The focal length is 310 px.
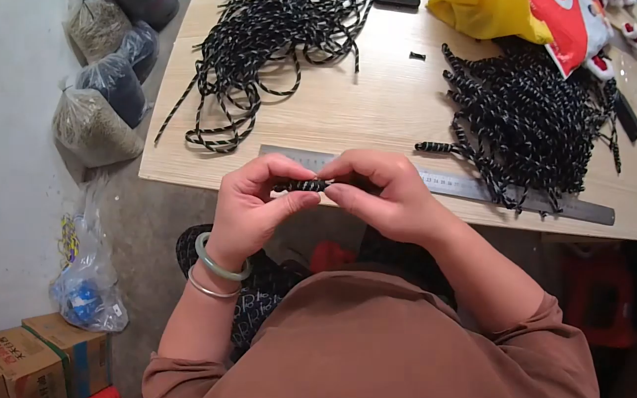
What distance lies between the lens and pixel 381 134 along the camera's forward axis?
1.301 feet

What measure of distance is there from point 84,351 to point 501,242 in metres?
1.795

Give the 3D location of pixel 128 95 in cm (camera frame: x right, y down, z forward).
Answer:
(-79.3, -43.6, 105.1)

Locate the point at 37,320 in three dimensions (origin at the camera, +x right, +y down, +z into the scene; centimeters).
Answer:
(-124.5, 59.2, 85.3)

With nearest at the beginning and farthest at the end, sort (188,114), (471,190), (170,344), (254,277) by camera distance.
(170,344) → (471,190) → (188,114) → (254,277)

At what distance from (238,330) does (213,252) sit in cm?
31.1

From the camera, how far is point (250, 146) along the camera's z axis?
407 millimetres

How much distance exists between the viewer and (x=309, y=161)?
0.402 meters

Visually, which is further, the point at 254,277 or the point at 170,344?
the point at 254,277

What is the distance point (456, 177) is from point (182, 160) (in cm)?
38.8

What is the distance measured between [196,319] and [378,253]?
1.208ft

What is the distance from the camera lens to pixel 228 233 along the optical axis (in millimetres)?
276

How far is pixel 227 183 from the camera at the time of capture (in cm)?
27.7

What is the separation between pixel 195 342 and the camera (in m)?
0.312

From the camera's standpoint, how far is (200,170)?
16.17 inches

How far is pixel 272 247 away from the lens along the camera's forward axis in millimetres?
1118

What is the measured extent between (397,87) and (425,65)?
6.2cm

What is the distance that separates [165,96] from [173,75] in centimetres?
4.0

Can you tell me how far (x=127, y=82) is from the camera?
41.03 inches

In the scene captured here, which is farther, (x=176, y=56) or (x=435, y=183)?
(x=176, y=56)

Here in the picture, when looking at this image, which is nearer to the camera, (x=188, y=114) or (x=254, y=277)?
(x=188, y=114)

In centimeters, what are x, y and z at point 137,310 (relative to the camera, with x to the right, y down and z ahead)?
(-79.0, 51.3, 111.6)

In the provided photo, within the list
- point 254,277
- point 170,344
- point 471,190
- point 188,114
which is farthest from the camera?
point 254,277
